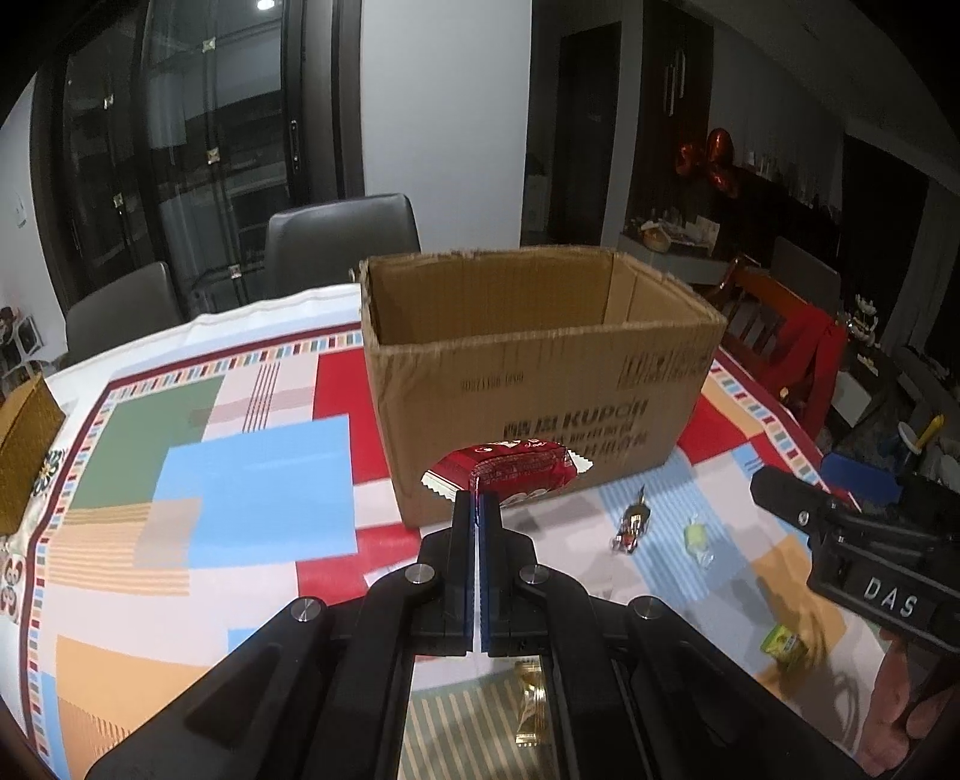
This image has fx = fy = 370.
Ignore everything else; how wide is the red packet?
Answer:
2.4 centimeters
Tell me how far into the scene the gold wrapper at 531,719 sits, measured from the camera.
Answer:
15.6 centimeters
